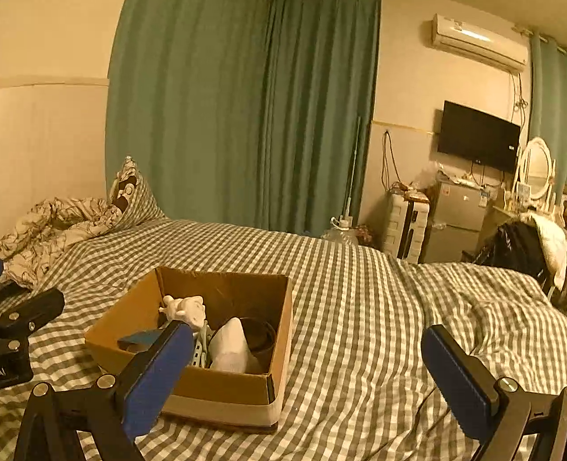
Looking through the camera, point (463, 96) is about 67.3 in away.
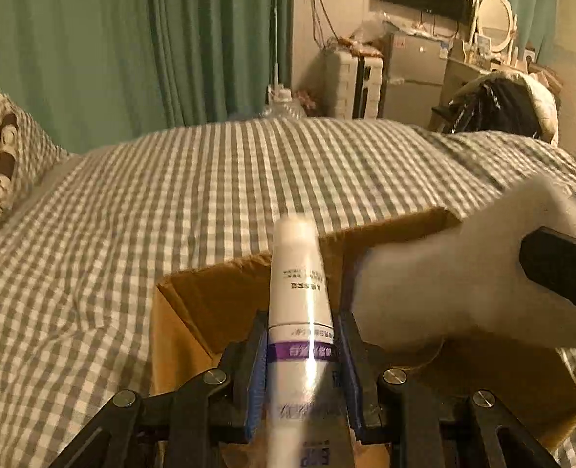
Looking through the camera, point (426, 135) is about 21.3 in away.
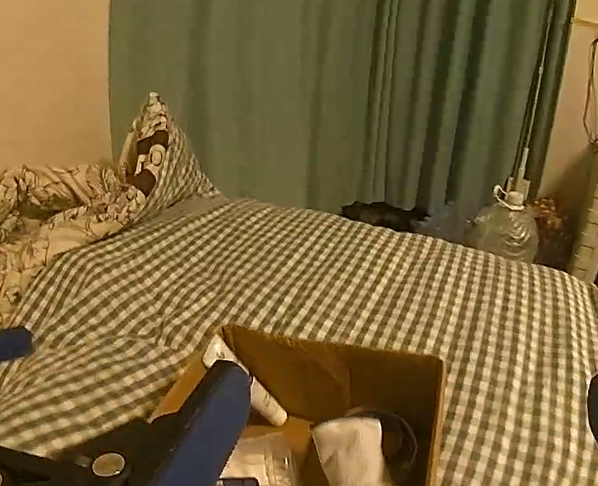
Looking through the camera, point (229, 115) is about 56.6 in away.
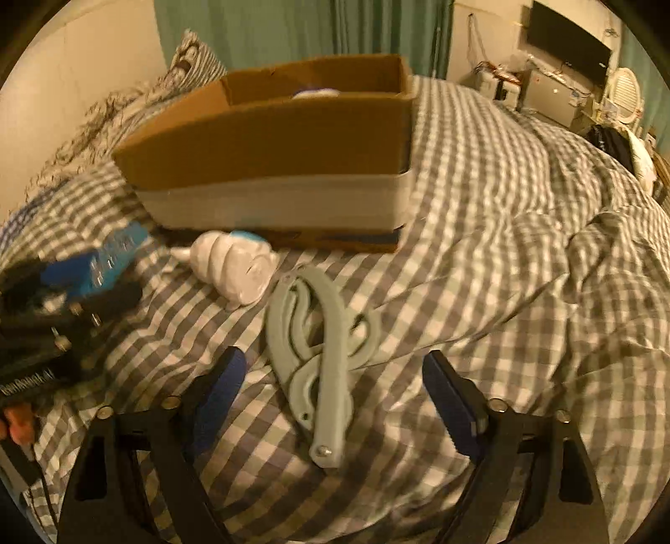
Looking through the camera, point (330, 275) is about 6.8 in away.
